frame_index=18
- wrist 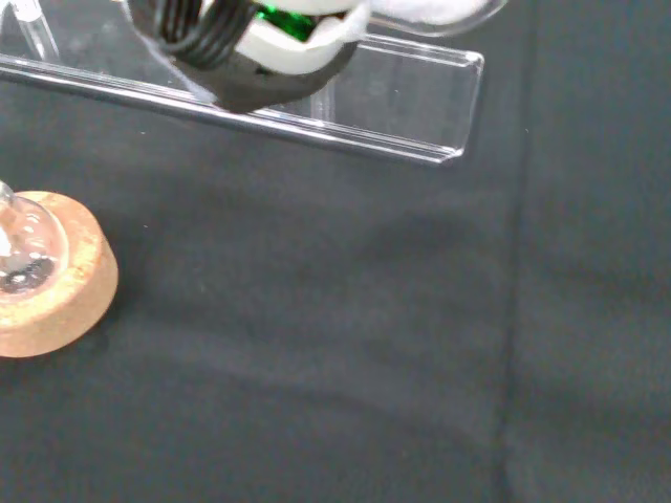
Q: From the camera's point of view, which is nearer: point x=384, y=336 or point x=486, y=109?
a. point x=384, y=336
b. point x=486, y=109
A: a
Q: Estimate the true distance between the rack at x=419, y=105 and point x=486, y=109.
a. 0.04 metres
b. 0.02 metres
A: a
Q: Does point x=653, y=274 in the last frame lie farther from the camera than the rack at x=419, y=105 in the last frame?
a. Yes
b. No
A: b
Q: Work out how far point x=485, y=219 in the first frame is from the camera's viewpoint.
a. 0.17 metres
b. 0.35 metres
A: b
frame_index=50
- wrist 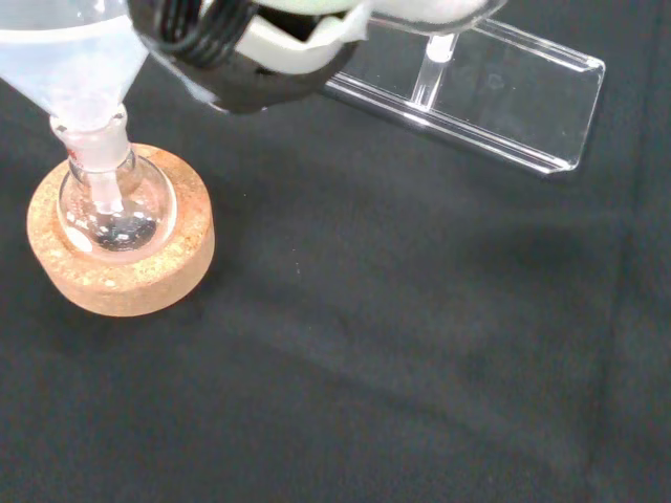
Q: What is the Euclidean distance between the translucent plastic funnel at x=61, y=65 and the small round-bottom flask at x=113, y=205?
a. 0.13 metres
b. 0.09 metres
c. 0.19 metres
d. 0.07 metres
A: b
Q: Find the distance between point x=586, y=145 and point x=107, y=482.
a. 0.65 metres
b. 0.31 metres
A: b
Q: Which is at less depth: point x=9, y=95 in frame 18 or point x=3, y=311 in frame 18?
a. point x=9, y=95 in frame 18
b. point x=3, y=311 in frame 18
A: b
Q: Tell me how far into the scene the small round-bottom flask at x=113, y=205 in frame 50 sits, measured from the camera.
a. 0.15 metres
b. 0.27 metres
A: b
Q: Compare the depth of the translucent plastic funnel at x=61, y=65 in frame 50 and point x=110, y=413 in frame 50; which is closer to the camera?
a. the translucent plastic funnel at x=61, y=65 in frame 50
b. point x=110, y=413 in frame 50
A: a
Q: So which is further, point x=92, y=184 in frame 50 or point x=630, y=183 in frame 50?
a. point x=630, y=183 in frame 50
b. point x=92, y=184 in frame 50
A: a
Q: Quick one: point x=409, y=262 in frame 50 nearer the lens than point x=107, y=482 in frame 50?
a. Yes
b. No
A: b
